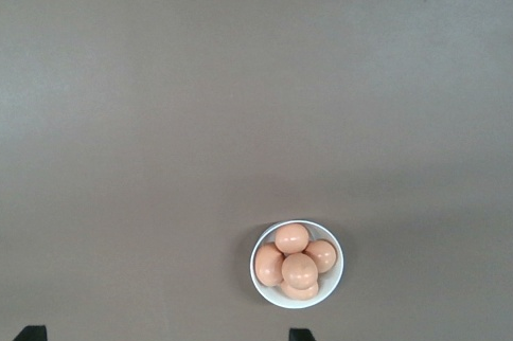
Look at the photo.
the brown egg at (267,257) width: 33 millimetres
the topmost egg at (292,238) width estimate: 43 millimetres
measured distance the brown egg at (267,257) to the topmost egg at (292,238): 41 millimetres
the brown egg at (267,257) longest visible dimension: 53 millimetres
